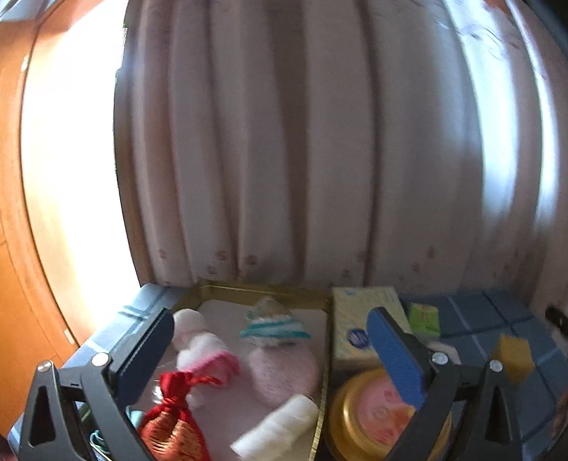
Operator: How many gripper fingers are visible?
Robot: There are two gripper fingers visible.
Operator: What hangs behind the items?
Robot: A long, pale curtain
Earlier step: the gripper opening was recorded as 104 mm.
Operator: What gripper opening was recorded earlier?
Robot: The recorded gripper opening was 104 mm.
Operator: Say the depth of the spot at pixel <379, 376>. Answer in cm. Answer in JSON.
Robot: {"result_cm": 16.2}
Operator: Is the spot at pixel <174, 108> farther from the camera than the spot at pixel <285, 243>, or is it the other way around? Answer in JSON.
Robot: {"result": "spot at pixel <285, 243>"}
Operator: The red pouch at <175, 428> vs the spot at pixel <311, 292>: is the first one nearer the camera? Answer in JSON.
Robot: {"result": true}
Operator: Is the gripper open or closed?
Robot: The gripper is open.
